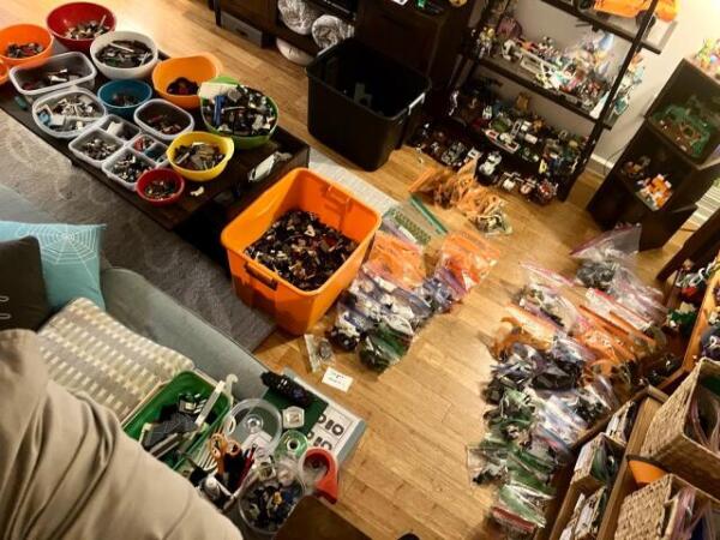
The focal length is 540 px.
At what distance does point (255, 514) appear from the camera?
1230 mm

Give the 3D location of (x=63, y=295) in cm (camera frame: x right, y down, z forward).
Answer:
(-77, 7, 140)

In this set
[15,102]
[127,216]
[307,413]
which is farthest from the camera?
[127,216]

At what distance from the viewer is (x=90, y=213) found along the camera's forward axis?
212 cm

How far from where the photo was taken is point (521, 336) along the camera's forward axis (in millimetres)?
2055

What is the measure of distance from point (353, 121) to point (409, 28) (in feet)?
1.50

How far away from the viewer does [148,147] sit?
5.85 feet

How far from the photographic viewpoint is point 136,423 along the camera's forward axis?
1242 millimetres

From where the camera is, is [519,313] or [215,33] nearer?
[519,313]

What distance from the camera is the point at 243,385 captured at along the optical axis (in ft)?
4.72

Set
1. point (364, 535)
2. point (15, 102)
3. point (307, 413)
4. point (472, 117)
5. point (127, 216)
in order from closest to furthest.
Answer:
point (364, 535)
point (307, 413)
point (15, 102)
point (127, 216)
point (472, 117)

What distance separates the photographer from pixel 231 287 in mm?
2033

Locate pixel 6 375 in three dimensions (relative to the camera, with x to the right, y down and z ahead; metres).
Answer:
(-0.47, 0.14, 0.72)

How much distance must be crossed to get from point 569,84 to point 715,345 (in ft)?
4.08

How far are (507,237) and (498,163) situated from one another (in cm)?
38

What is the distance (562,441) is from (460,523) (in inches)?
17.7

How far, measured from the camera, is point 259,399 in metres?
1.42

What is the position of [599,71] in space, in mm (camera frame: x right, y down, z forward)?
(1039, -862, 2355)

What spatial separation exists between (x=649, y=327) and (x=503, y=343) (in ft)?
2.07

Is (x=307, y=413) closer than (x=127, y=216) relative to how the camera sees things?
Yes

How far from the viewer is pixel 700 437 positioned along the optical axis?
1.19 metres

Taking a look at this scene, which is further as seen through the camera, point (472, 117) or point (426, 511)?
point (472, 117)

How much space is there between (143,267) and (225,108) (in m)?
0.67
